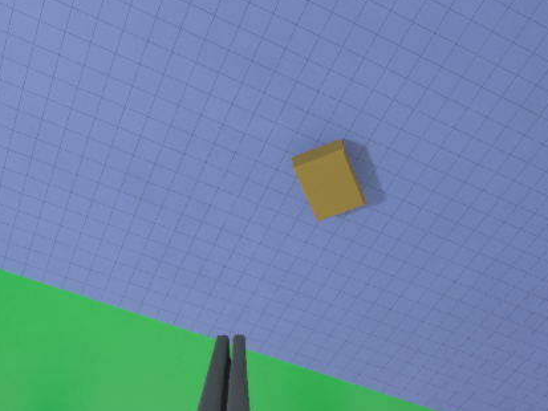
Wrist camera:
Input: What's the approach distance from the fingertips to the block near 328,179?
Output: 20.5cm
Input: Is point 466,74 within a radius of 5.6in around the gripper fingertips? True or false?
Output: false
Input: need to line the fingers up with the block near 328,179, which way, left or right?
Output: right
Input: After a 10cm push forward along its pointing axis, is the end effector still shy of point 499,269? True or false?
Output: true
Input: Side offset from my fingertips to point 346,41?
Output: right by 5.5cm
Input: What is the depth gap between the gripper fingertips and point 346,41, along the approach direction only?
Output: 22.2cm
